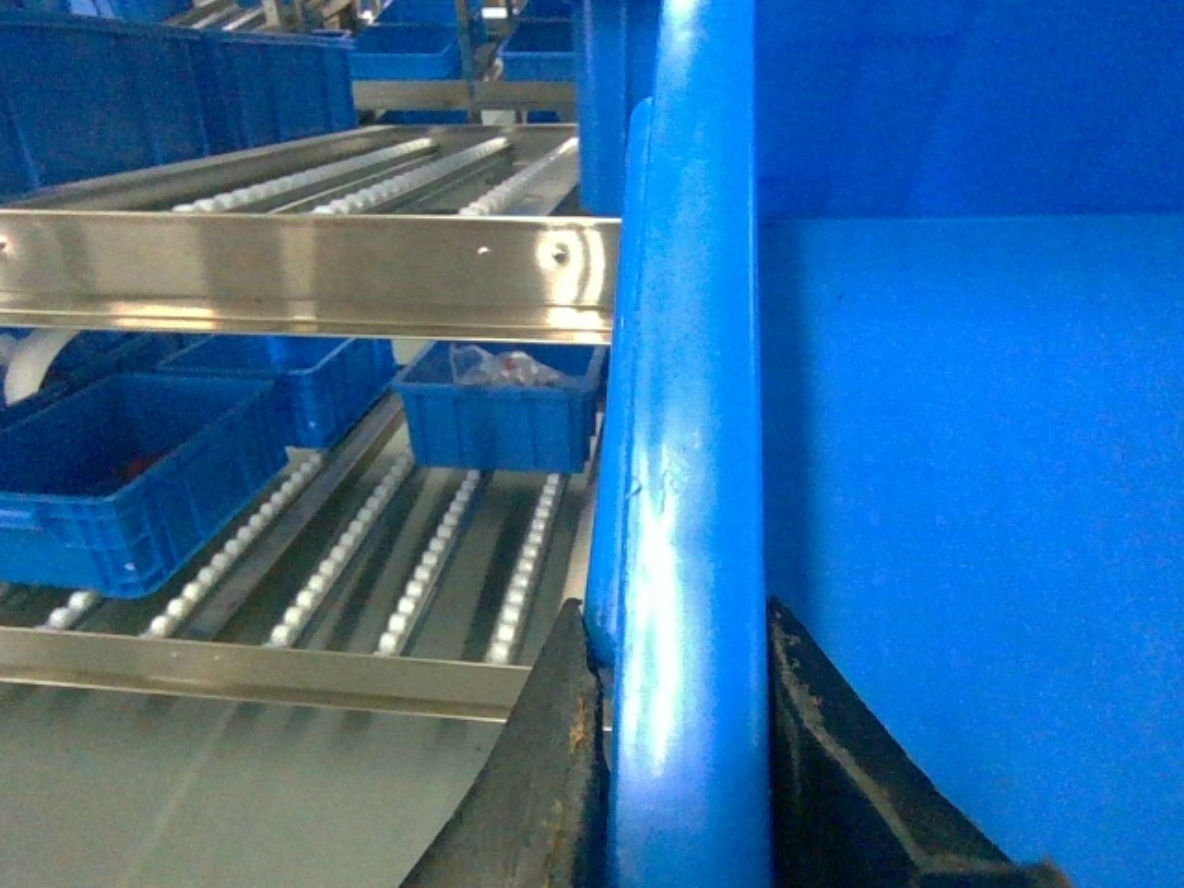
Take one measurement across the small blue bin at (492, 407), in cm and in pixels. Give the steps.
Physical span ≈ 30.7 cm
Edge pixels: (405, 405), (594, 410)
Apparent span = √((594 - 405)² + (410 - 405)²) = 189 px
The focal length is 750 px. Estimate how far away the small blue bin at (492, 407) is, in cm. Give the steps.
Depth = focal length × physical span / apparent span = 750 × 30.7 / 189 = 121.8 cm
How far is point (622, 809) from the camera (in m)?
0.07
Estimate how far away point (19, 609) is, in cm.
105.8
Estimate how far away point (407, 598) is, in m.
1.07
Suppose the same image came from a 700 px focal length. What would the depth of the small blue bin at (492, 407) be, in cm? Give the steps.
Depth = focal length × physical span / apparent span = 700 × 30.7 / 189 = 113.7 cm
